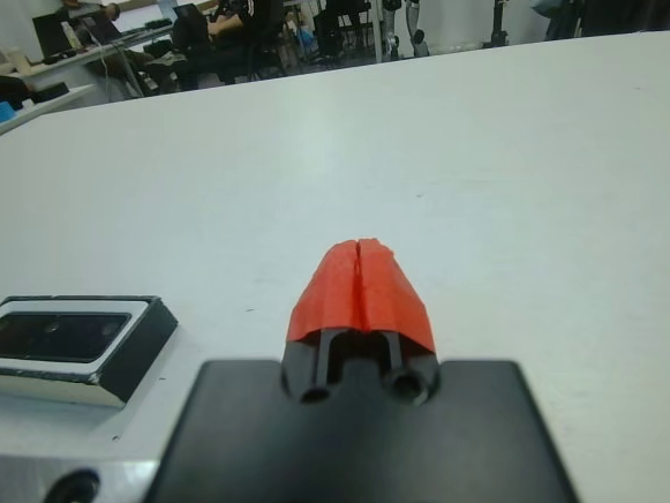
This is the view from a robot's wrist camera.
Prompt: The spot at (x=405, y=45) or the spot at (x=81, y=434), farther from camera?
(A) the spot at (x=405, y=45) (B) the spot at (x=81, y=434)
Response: A

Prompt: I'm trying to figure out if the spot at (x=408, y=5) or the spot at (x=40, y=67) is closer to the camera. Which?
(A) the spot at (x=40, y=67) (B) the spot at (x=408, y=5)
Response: A

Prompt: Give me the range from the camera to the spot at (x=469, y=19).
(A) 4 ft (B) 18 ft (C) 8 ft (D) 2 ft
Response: C

